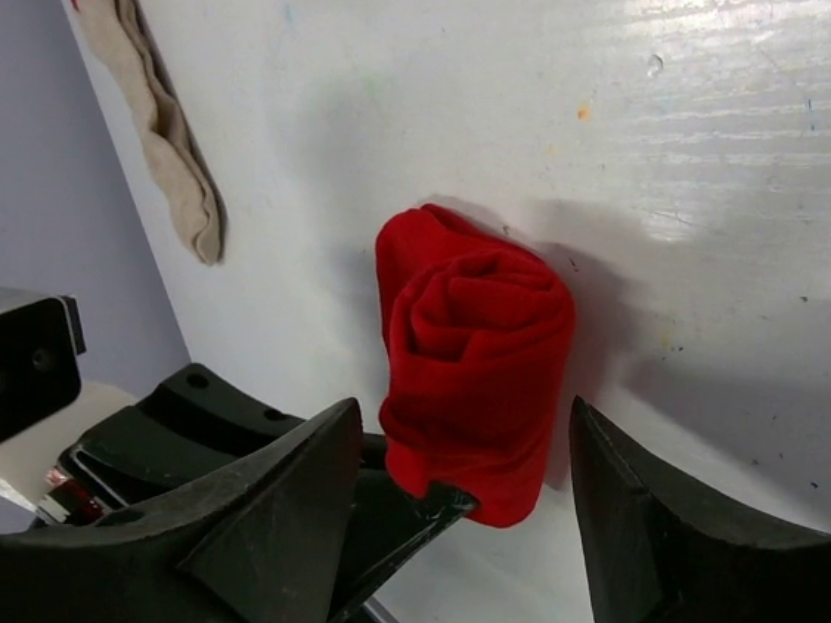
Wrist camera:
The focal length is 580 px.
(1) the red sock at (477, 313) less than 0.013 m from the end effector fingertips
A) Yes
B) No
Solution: B)
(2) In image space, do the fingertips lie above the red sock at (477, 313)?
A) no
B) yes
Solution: A)
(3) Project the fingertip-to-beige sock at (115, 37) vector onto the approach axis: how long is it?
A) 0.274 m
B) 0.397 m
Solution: A)
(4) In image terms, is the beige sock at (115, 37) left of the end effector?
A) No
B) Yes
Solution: B)
